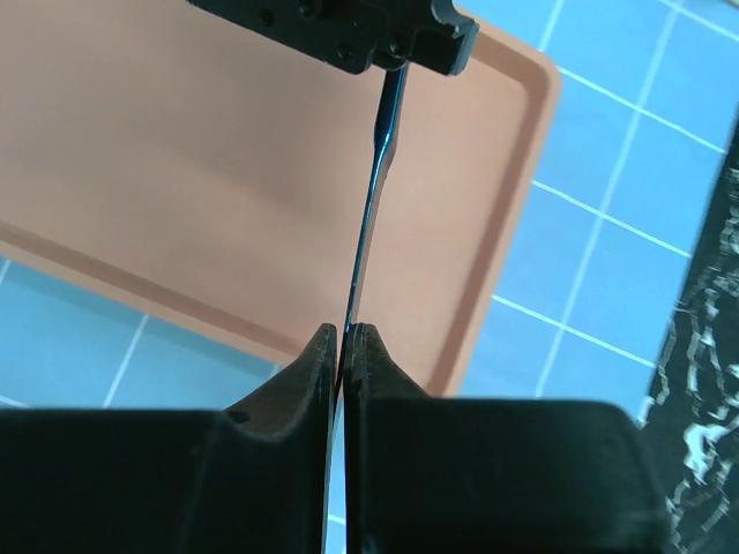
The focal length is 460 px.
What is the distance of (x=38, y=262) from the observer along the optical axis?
0.225 meters

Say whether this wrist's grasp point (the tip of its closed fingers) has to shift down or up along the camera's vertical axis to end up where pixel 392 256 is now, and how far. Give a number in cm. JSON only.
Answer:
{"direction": "up", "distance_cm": 3.1}

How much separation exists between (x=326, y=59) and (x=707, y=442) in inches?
14.24

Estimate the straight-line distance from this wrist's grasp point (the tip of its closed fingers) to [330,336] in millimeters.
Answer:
22

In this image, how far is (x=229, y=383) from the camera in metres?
0.269

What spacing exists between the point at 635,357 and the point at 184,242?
0.980 ft

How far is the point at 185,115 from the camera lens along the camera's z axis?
0.842ft

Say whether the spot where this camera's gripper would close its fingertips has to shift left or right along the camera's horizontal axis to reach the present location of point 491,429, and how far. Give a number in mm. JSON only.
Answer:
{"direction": "right", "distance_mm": 17}

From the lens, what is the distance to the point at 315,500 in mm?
75

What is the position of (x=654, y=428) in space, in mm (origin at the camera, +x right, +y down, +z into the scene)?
(193, 100, 306)

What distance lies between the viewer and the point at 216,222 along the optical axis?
257mm

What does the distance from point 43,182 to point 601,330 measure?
349 mm

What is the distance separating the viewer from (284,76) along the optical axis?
0.869ft

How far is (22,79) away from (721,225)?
0.452 m

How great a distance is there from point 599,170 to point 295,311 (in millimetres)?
226

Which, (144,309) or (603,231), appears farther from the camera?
(603,231)

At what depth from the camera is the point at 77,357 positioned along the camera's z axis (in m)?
0.258

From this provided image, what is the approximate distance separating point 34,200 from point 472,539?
294mm

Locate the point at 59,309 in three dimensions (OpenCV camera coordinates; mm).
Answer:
(-178, 16, 257)

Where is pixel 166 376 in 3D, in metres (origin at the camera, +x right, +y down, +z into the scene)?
(-0.119, 0.056, 0.264)

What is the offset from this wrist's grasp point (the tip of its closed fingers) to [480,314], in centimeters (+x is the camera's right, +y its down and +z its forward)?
(7.0, 0.2, 10.5)

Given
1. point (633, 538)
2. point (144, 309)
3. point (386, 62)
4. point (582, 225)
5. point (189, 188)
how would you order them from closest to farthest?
point (633, 538) → point (386, 62) → point (144, 309) → point (189, 188) → point (582, 225)

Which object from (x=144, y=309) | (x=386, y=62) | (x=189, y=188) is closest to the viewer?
(x=386, y=62)

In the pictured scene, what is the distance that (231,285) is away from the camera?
25.7cm

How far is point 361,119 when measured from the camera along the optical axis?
0.886ft

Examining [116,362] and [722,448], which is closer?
[116,362]

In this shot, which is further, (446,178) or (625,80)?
(625,80)
